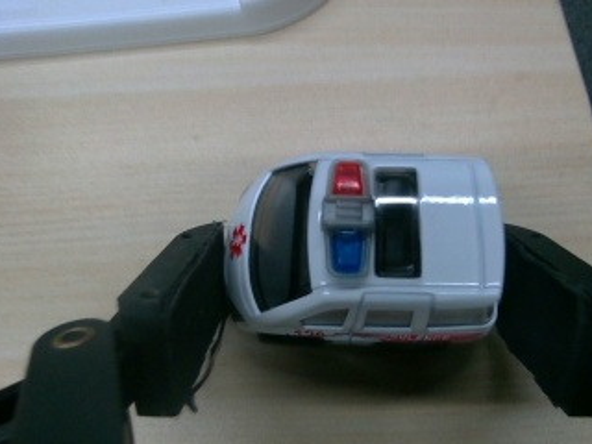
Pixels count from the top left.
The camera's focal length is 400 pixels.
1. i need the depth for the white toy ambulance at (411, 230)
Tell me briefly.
Approximately 7.4 centimetres.
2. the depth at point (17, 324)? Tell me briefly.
Somewhere near 11.3 centimetres.
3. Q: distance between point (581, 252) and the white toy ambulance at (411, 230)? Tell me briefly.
roughly 6.6 centimetres
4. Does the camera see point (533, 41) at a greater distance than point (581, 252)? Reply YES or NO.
YES.
